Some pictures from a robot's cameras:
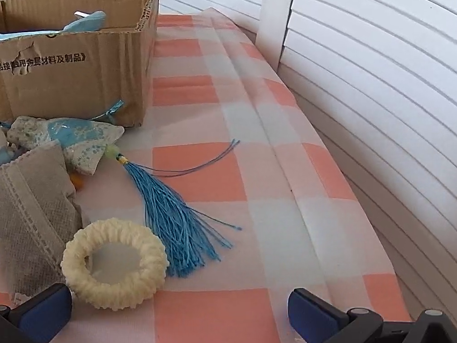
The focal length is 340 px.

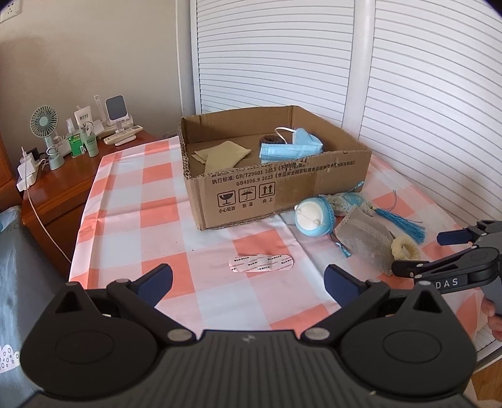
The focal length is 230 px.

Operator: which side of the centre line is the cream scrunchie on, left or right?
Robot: right
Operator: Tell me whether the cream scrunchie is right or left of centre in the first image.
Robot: left
